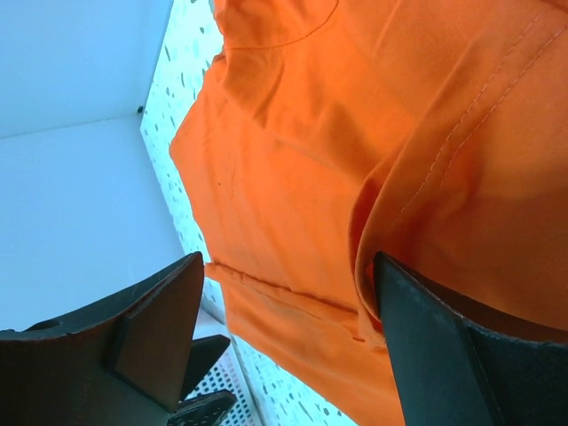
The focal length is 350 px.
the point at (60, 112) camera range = 0.612 metres
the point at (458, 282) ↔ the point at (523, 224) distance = 0.038 metres
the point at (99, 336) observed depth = 0.069 metres
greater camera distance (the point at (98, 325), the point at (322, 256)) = the point at (322, 256)
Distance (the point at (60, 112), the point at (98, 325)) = 0.686 metres
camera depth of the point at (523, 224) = 0.114 metres
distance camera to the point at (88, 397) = 0.066 metres
